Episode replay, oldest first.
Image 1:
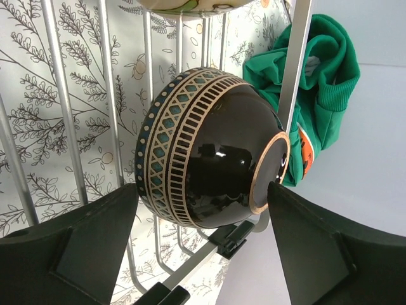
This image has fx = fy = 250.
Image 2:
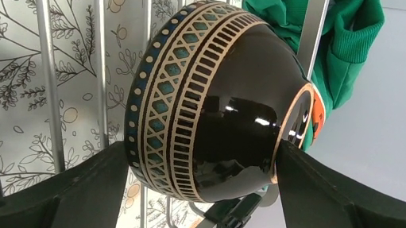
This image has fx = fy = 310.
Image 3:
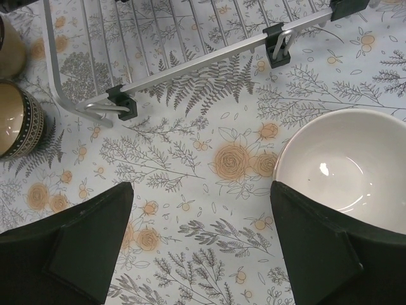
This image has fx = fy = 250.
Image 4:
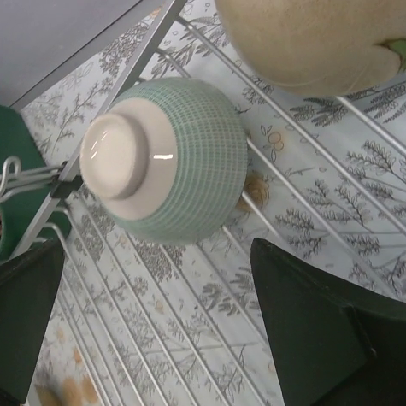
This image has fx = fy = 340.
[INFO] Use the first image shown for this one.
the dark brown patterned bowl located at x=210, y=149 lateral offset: right: 0.5 cm
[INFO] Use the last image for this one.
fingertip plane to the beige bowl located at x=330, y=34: 3.9 cm
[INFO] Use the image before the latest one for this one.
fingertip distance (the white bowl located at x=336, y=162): 18.2 cm
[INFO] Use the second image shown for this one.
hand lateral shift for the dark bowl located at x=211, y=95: right: 0.4 cm
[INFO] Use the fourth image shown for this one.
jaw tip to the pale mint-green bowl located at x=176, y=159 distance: 5.1 cm
